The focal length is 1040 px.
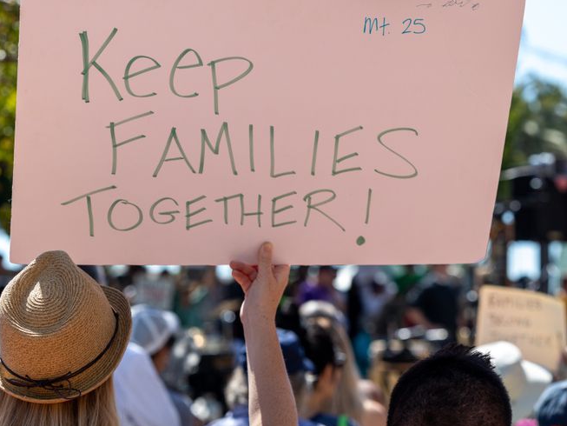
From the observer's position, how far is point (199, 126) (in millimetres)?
2433

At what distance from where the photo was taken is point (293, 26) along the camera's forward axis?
7.90ft

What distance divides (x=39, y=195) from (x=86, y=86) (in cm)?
27

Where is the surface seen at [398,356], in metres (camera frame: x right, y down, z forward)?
(1.01, 1.26, 9.17)

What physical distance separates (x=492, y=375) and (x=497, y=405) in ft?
0.25

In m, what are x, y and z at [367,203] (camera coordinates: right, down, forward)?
(0.20, -0.02, 2.51)

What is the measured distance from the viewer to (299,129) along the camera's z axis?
246 centimetres

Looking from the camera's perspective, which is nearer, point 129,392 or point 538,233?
point 129,392

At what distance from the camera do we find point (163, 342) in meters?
5.17

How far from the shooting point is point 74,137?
2400mm

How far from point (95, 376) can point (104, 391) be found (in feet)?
0.23

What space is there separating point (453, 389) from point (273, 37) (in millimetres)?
898

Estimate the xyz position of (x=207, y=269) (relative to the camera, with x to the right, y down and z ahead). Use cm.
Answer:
(-109, 82, 1506)

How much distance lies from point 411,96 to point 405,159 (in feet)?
0.49

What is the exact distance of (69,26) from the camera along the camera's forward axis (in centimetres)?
235

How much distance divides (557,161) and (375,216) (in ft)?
30.7

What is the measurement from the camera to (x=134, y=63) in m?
2.40

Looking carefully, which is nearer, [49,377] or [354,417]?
[49,377]

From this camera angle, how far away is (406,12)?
7.88ft

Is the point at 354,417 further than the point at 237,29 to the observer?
Yes

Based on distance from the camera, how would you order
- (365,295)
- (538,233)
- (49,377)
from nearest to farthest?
(49,377) < (538,233) < (365,295)

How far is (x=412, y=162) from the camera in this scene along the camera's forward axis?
248 centimetres

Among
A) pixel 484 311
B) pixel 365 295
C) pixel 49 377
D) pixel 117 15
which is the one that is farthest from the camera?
pixel 365 295
